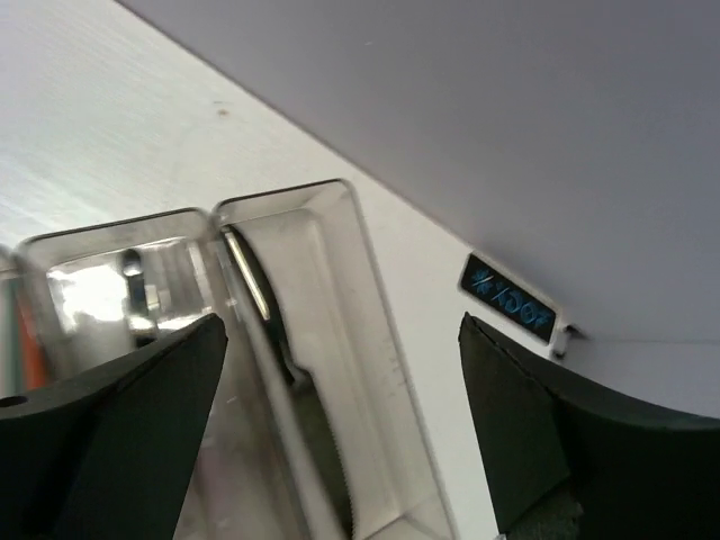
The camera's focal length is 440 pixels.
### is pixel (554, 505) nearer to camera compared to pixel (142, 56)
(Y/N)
Y.

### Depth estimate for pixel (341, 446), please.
About 28.6 cm.

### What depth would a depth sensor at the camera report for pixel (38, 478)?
About 6.4 cm.

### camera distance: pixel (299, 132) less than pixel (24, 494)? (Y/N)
N.

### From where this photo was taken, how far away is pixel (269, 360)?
About 27.0 cm.

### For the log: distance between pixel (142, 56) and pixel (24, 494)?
About 26.5 cm.

